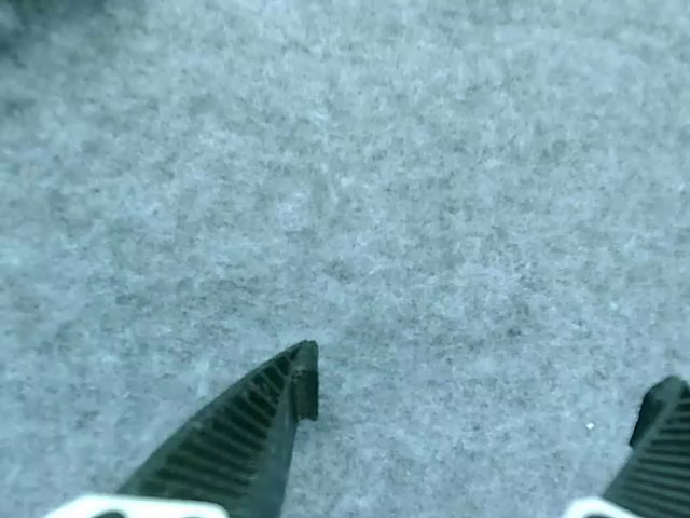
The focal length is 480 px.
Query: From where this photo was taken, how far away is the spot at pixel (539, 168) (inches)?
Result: Around 5.6 inches
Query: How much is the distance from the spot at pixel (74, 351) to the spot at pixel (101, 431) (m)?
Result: Around 0.020 metres
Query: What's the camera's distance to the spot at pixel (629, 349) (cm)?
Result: Around 14.0 centimetres
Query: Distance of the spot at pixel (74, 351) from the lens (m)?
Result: Around 0.119 metres
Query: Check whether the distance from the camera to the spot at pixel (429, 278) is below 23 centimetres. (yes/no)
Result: Yes
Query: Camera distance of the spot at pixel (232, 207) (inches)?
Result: Around 5.0 inches
